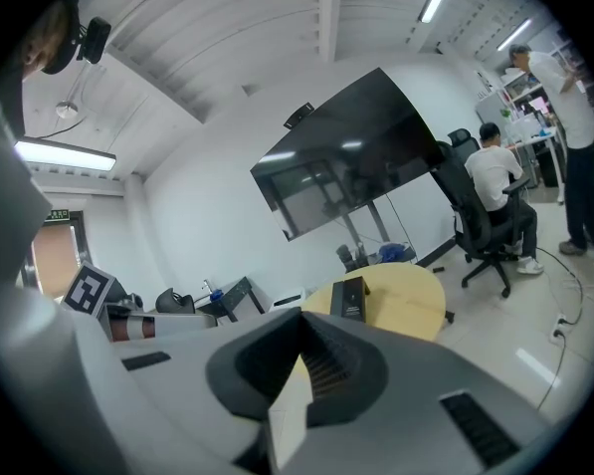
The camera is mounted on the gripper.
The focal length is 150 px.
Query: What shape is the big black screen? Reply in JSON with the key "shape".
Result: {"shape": "rectangular"}
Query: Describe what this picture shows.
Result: A tilted fisheye view of a white-walled office shows a large dark screen on a stand, a yellow table with a dark box on it, and two people on the right, one sitting in a black chair and one standing, with parts of the gripper in the foreground.
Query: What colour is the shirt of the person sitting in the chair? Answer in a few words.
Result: It's white.
Query: Looking at this photo, is the surface at (249, 126) farther from the camera than the surface at (205, 309)? Write 1 for yes and 0 for no.
Result: 1
